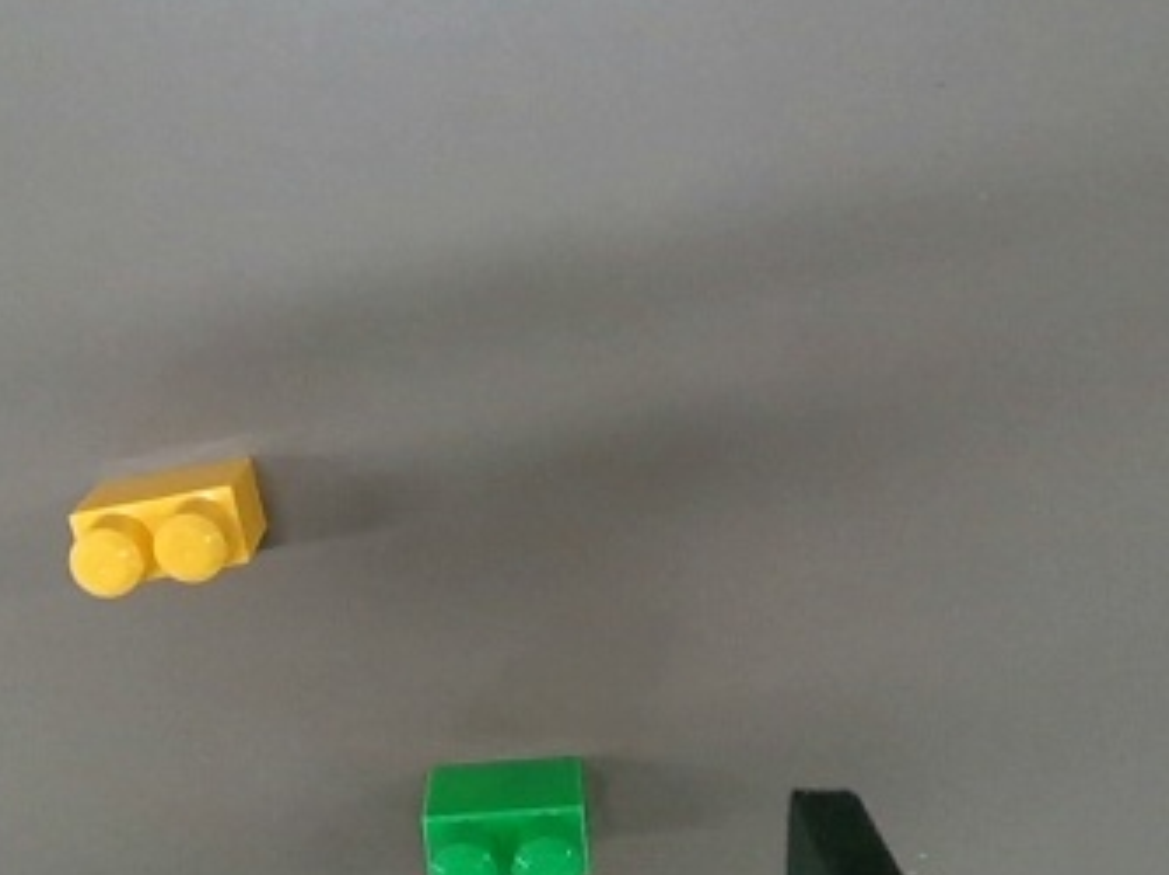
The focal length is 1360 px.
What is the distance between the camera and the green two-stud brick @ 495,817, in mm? 523
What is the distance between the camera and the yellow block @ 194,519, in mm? 481
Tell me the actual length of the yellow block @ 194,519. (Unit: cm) 7.1
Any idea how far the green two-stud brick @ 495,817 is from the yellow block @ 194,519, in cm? 16.7
